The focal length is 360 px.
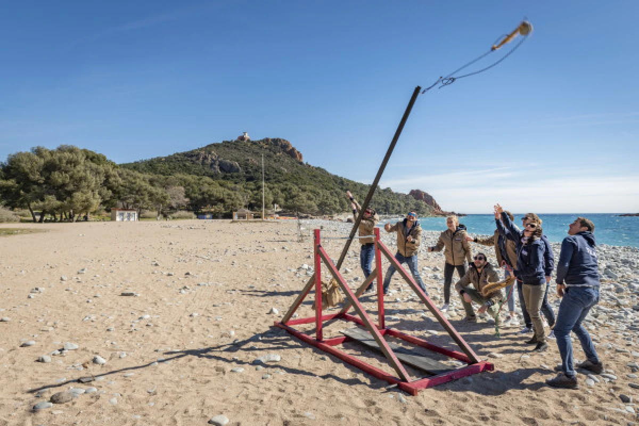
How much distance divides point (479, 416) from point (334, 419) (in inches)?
66.0

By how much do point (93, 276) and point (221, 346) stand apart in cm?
783

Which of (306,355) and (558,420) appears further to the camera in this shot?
(306,355)

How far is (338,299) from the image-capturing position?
6.93 meters

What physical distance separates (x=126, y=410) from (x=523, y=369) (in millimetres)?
5471

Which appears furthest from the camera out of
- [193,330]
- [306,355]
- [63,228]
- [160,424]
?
[63,228]

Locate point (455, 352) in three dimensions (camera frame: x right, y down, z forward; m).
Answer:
(2.19, 2.26, 5.81)

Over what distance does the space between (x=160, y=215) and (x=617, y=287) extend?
7279 centimetres

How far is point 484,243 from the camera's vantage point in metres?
8.38

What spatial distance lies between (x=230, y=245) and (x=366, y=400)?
18.0 metres

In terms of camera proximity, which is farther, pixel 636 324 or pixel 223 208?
pixel 223 208

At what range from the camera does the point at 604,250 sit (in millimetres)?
24453

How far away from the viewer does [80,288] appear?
399 inches

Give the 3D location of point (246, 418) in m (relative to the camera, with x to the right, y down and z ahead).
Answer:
(-0.81, 2.31, 4.03)

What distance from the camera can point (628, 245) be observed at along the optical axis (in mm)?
36719

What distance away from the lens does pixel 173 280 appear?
1158 centimetres

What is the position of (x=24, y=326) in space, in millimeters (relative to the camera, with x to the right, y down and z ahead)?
(-5826, 2233, 7098)

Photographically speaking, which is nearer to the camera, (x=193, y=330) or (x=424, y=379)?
(x=424, y=379)

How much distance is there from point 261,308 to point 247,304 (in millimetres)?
510

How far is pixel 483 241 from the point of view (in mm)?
8195

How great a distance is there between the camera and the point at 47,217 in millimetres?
60000

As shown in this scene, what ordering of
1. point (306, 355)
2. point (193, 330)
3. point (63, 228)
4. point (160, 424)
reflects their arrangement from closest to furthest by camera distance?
point (160, 424)
point (306, 355)
point (193, 330)
point (63, 228)

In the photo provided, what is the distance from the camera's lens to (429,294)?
1012 centimetres
